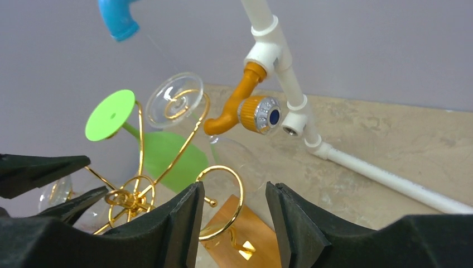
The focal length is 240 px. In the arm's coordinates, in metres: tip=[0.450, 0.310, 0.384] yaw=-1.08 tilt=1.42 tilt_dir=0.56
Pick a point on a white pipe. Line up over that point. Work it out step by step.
White pipe: pixel (444, 204)
Where the gripper would land: below the picture
Gap right in the picture ≈ 0.201 m
Gap up in the picture ≈ 0.082 m
Picture right, in the arm's axes = (cos(yaw), sin(yaw)) = (cos(-1.08), sin(-1.08)) = (0.471, -0.882)
Picture up, in the arm's axes = (-sin(yaw), cos(yaw)) = (0.882, 0.471)
Move = gap right · picture right + gap up · picture up = 0.201 · (0.471, -0.882) + 0.082 · (0.882, 0.471) = (0.167, -0.139) m
Goal = tip + move = (0.450, 0.310) + (0.167, -0.139) = (0.617, 0.171) m
Length of the move = √(0.167² + (-0.139)²) = 0.217 m
Lined up before moving (within 0.02 m)? 0.217 ≥ 0.02, so no
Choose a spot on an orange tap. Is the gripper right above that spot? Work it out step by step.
Orange tap: pixel (217, 125)
Where the gripper would land: below the picture
Gap right in the picture ≈ -0.049 m
Gap up in the picture ≈ 0.117 m
Picture right, in the arm's axes = (cos(yaw), sin(yaw)) = (cos(-1.08), sin(-1.08)) = (0.471, -0.882)
Picture up, in the arm's axes = (-sin(yaw), cos(yaw)) = (0.882, 0.471)
Move = gap right · picture right + gap up · picture up = -0.049 · (0.471, -0.882) + 0.117 · (0.882, 0.471) = (0.080, 0.098) m
Goal = tip + move = (0.450, 0.310) + (0.080, 0.098) = (0.530, 0.408) m
Length of the move = √(0.080² + 0.098²) = 0.127 m
Lined up (within 0.02 m)? 0.127 ≥ 0.02, so no
